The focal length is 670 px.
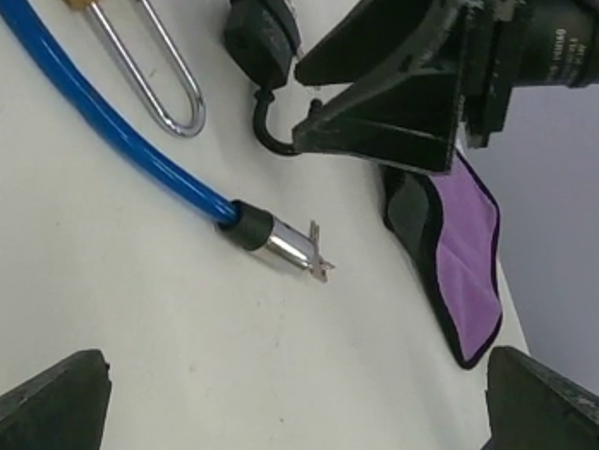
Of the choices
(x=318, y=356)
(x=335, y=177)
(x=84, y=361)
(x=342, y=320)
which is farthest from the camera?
(x=335, y=177)

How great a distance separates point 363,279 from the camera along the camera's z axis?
485 millimetres

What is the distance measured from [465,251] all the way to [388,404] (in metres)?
0.25

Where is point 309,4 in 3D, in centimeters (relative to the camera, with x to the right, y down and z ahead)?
(0.9, -18.0, 56.2)

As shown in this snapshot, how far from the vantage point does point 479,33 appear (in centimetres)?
26.8

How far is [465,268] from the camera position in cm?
59.1

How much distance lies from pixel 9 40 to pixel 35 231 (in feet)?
0.28

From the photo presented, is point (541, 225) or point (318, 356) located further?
point (541, 225)

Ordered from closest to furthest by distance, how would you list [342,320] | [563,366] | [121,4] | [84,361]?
[84,361] < [121,4] < [342,320] < [563,366]

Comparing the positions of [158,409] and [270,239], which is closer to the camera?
[158,409]

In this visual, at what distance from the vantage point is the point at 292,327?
0.39m

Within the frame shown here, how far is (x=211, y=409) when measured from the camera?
316 mm

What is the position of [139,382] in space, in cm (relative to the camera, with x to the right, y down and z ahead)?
(-6.9, 6.8, 28.6)

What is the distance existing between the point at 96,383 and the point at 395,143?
22.2cm

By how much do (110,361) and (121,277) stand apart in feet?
0.13

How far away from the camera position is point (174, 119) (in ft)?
1.20

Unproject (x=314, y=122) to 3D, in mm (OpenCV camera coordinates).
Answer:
(8, -49, 330)

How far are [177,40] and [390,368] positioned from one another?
26.2 cm

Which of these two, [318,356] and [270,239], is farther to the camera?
[318,356]

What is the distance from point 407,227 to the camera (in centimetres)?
54.0

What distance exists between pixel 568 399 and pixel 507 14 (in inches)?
7.69

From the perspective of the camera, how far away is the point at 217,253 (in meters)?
0.36

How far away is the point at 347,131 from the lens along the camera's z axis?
329 mm
